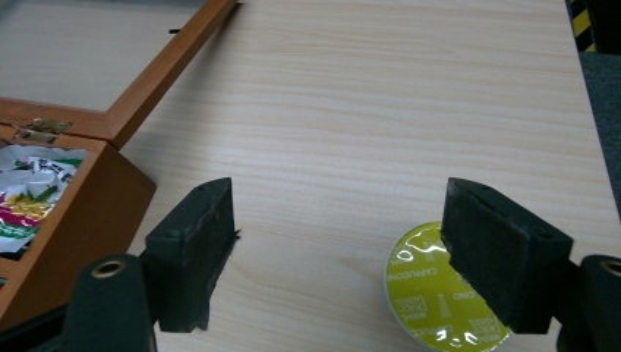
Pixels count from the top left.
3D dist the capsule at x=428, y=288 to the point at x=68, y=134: 19.3 centimeters.
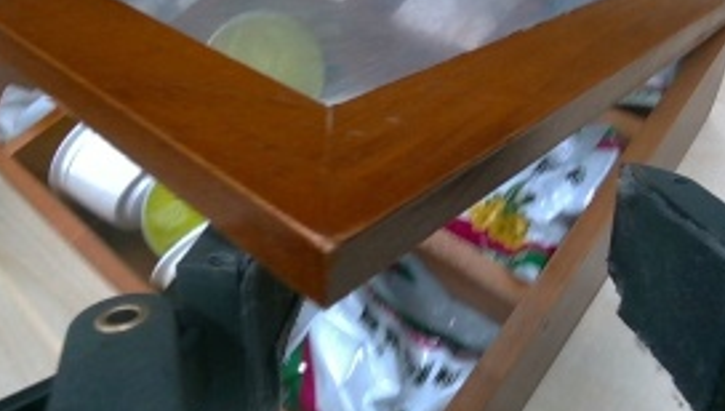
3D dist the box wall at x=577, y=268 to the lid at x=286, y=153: 10.0 centimeters.
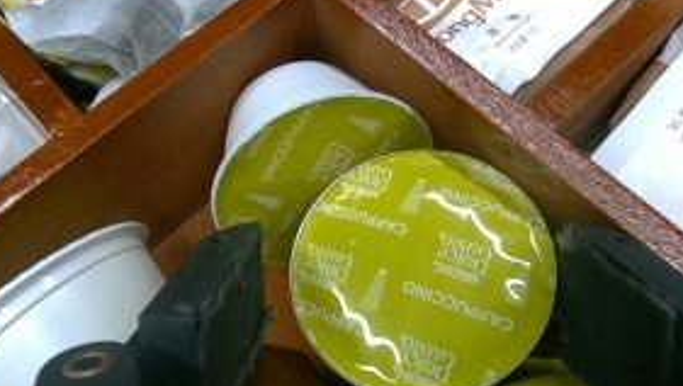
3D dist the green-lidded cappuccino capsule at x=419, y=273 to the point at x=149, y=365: 5.4 centimeters.
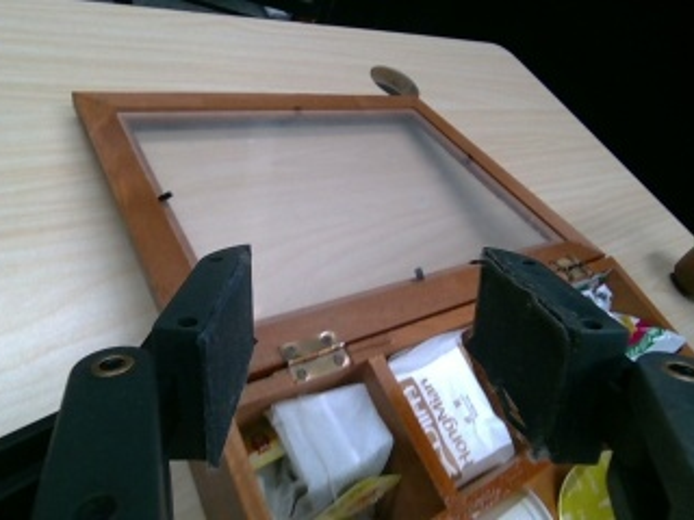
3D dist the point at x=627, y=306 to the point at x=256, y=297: 21.5 centimeters.
